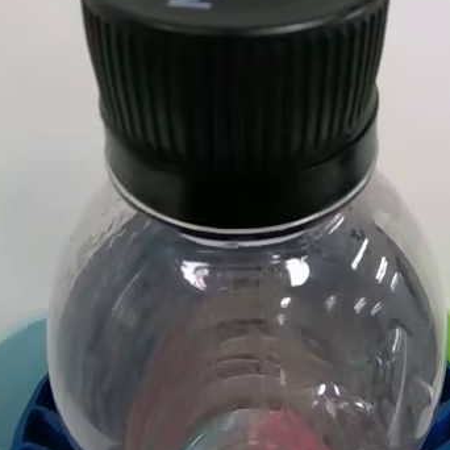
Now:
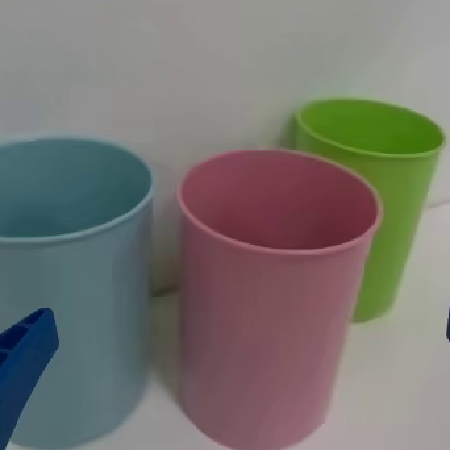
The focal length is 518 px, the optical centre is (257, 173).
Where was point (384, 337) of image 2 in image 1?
out of view
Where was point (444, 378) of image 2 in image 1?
out of view
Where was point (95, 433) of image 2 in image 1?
out of view
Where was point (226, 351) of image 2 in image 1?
out of view
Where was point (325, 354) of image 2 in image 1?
out of view
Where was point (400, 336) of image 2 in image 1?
out of view
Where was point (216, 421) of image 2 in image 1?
out of view
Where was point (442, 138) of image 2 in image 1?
out of view
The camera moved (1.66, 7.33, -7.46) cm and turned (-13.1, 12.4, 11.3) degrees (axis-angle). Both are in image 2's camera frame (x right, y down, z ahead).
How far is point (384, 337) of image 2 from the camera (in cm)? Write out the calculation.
Same point in image 1: out of view, so can't triangulate
Estimated depth ≈ 59.0 cm
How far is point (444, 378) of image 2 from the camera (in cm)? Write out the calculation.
Same point in image 1: out of view, so can't triangulate
Estimated depth ≈ 54.0 cm
